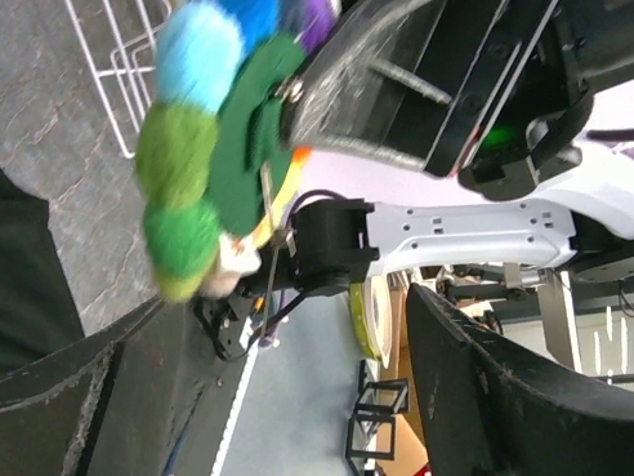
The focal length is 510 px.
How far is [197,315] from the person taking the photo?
0.450m

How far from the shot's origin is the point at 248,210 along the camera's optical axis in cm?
10.3

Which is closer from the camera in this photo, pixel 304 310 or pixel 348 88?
pixel 348 88

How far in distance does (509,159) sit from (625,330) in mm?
4515

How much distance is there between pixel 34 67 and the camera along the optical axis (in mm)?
323

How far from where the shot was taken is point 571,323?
3.196 feet

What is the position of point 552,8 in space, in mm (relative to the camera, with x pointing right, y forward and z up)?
(78, 168, 76)

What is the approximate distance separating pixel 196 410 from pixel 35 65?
0.958ft

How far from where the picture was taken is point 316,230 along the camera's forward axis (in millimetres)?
470

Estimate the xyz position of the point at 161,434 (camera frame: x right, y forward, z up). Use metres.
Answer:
(-0.038, 0.122, -0.048)

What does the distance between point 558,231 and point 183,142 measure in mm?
465

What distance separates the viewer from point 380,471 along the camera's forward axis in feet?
2.935

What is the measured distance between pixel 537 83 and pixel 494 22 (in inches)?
4.70

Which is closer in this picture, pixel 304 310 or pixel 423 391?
pixel 423 391

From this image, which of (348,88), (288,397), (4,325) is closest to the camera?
(348,88)

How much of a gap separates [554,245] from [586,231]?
0.032 m

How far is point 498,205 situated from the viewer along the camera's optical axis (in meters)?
0.484

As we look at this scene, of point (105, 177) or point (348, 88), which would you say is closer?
point (348, 88)

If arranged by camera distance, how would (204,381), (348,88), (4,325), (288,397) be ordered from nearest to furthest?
(348,88)
(4,325)
(204,381)
(288,397)

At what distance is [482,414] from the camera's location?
0.286 ft

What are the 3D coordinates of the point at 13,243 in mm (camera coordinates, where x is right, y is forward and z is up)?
(-173, 278, -3)

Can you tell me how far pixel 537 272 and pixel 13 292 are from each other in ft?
3.157

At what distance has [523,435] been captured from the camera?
7.1 cm
